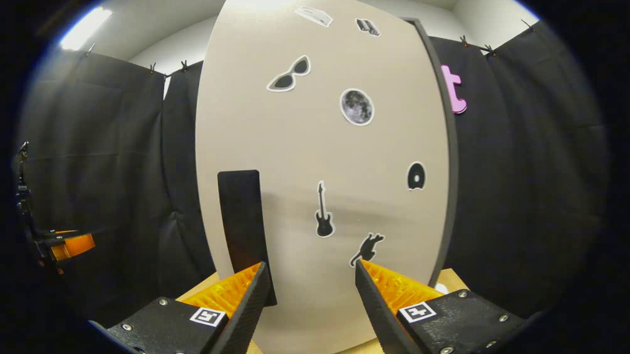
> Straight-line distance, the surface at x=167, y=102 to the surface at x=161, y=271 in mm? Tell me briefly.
Approximately 1069 millimetres.
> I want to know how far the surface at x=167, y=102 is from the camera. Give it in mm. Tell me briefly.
About 876 millimetres from the camera.
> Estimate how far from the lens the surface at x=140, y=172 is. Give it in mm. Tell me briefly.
Somewhere near 706 millimetres.
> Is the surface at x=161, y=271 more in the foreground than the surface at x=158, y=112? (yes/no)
yes
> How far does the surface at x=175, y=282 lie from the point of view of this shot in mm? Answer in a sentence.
It's roughly 708 millimetres from the lens.
